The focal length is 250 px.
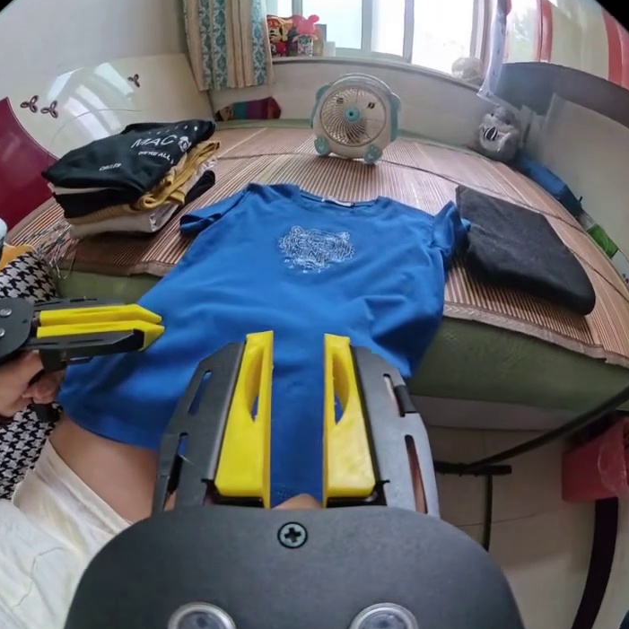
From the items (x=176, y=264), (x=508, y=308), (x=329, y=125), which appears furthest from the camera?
(x=329, y=125)

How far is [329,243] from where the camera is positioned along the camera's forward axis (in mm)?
461

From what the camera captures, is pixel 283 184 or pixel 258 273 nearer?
pixel 258 273

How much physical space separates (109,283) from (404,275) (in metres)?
0.576

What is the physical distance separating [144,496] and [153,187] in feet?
1.723

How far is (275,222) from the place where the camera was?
509 mm

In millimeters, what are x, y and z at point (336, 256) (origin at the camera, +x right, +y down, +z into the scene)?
(39, -103, 438)

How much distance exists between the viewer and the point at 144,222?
43.8 cm

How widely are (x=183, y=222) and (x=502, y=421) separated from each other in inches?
40.70

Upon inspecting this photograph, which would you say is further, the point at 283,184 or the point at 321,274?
the point at 283,184

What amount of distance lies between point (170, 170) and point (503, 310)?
0.702 metres

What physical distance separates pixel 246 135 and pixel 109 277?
113.9 cm

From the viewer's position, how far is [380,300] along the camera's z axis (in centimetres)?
35.6

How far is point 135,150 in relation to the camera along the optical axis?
40.3cm

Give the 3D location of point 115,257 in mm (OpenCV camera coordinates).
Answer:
(-452, -147, 466)

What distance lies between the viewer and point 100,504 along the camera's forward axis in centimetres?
14.9

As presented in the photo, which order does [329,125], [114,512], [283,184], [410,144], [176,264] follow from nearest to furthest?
1. [114,512]
2. [176,264]
3. [283,184]
4. [329,125]
5. [410,144]

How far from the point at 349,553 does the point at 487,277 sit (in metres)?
0.467

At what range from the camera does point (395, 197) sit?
60.4cm

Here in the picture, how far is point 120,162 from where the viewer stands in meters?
0.371

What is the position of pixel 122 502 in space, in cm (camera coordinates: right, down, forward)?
(-20.1, 18.8, 16.5)

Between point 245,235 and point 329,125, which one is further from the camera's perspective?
point 329,125

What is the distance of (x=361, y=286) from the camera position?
1.271 feet
